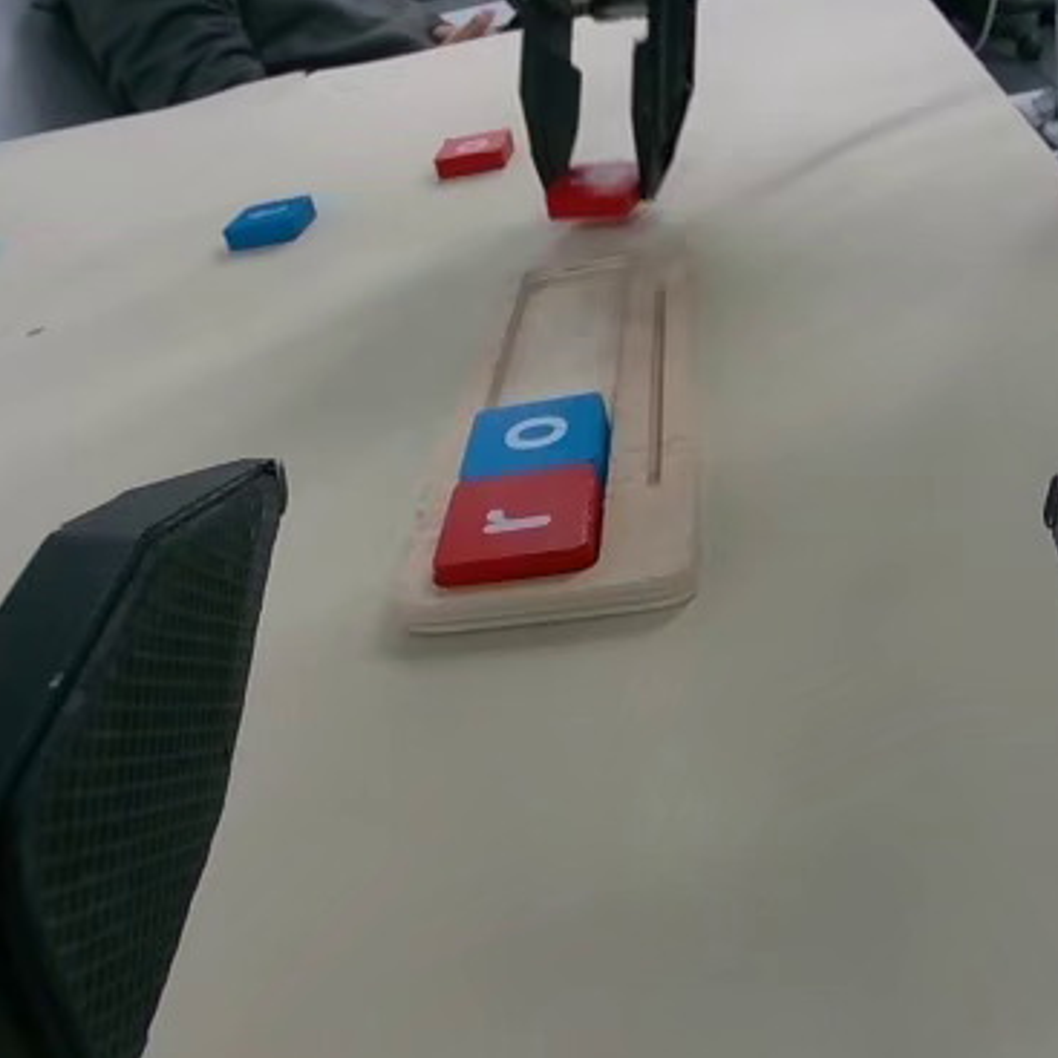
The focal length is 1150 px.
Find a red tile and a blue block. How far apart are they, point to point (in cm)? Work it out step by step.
Red tile: pixel (531, 523), depth ≈ 21.8 cm
Blue block: pixel (531, 436), depth ≈ 24.6 cm
Gap in the image plane ≈ 1.7 cm
Depth gap = 24.6 - 21.8 = 2.8 cm
Total distance = sqrt(gap in the image plane^2 + depth gap^2) = sqrt(1.7^2 + 2.8^2) = 3.3 cm
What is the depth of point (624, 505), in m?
0.224
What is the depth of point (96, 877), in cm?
6.4
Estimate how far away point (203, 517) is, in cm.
8.3
